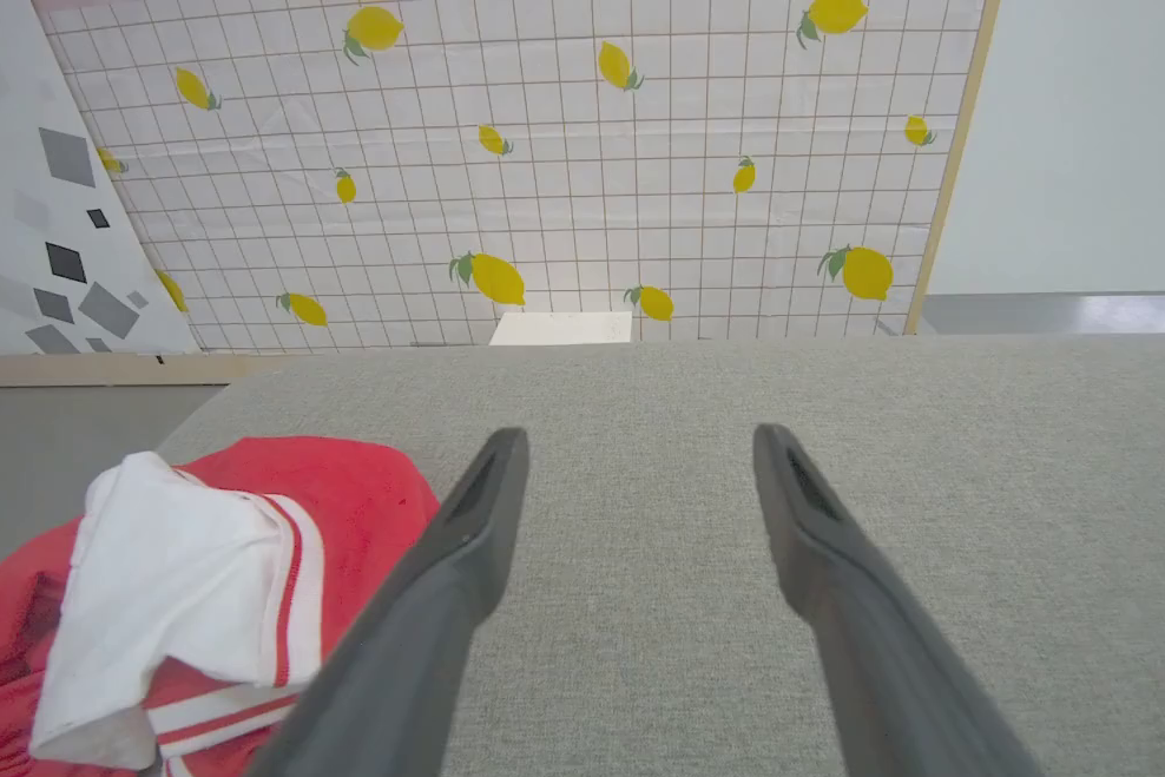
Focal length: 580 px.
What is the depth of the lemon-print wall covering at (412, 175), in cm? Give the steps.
True size ≈ 123.7 cm
Edge pixels: (111, 175), (942, 175)
Apparent size = 942 - 111 = 831 px
Depth = focal length × true size / apparent size = 580 × 123.7 / 831 = 86.3 cm
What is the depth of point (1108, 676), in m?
0.207
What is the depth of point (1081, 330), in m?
1.143
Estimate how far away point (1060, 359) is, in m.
0.400
